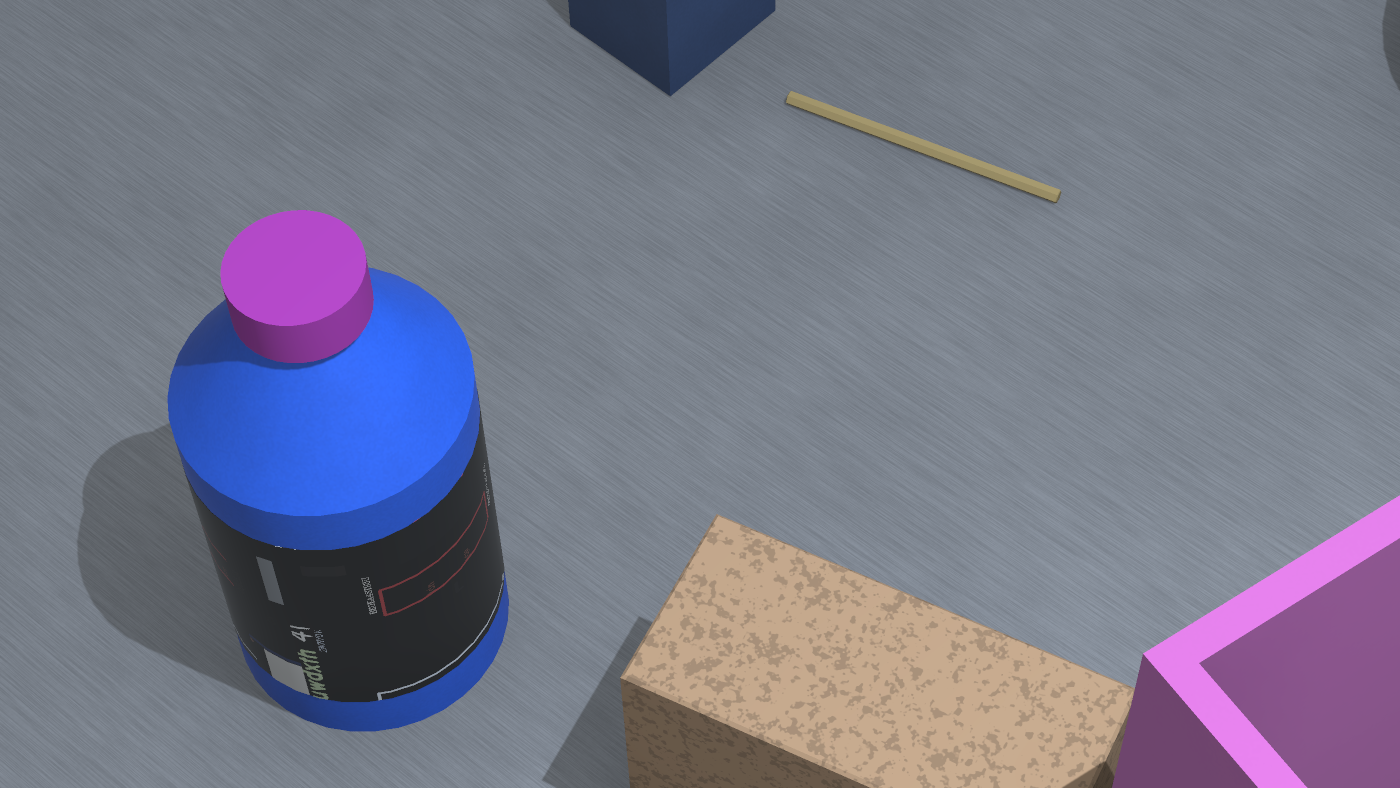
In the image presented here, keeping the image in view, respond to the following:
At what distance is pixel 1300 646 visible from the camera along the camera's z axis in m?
0.495

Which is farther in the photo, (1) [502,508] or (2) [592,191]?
(2) [592,191]

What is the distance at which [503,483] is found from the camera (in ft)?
2.286

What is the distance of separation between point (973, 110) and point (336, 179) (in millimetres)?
179

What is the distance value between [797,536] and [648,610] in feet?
0.140

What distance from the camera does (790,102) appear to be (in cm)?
76.5

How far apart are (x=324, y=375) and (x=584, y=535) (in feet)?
0.445

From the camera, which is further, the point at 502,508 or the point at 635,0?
the point at 635,0

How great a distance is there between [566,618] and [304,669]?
0.233ft

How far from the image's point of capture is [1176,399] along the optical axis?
27.86 inches

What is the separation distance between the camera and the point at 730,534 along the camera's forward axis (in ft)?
1.973

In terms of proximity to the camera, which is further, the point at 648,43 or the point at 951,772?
the point at 648,43

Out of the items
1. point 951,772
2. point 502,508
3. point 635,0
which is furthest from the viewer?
point 635,0

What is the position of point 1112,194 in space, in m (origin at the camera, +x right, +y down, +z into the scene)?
(0.113, -0.055, 0.747)

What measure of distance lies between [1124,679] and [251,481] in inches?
8.69

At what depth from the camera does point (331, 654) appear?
2.054 feet

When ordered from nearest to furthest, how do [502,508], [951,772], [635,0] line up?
[951,772] → [502,508] → [635,0]

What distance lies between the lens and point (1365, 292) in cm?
72.6

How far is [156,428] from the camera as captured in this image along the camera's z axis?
2.325ft

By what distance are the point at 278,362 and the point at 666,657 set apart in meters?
0.104

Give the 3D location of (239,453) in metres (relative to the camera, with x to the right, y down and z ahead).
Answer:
(-0.097, 0.013, 0.576)

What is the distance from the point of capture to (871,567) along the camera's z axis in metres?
0.680

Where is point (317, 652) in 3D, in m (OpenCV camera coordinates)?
(-0.088, 0.059, 0.626)
